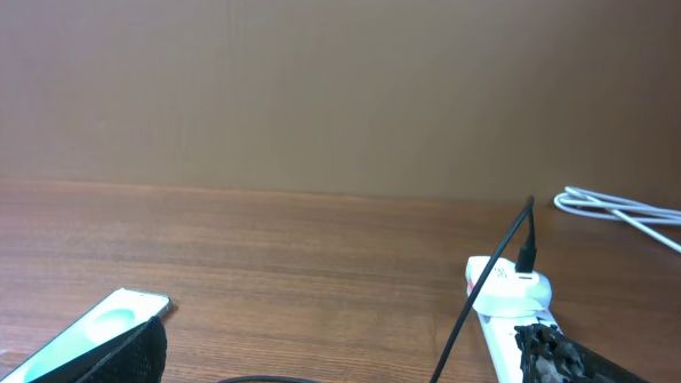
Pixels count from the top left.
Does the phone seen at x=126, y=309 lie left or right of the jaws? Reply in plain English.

With the gripper as reference, the phone seen at x=126, y=309 sits to the left.

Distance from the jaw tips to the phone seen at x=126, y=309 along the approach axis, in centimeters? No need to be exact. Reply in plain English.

Looking down the gripper's axis, the fingertips are behind the phone seen at x=126, y=309 by 21 centimeters.

